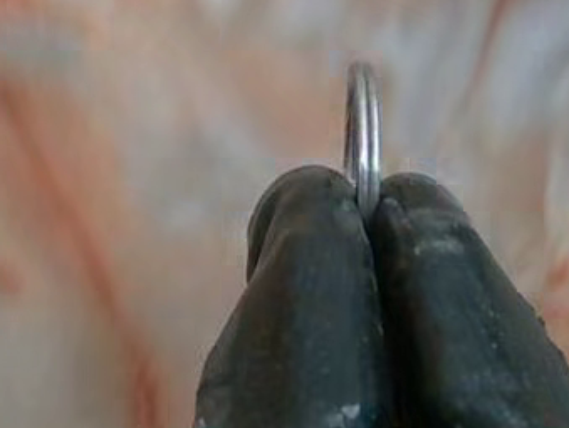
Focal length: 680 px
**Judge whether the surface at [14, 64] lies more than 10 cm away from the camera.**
Yes

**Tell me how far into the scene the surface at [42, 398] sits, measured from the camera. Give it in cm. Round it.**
22 cm, roughly.

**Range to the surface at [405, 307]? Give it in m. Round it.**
Its depth is about 0.07 m.

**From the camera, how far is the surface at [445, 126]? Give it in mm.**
It's roughly 192 mm from the lens.

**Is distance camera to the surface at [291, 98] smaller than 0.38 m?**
Yes

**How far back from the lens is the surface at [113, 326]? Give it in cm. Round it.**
Close to 21 cm.

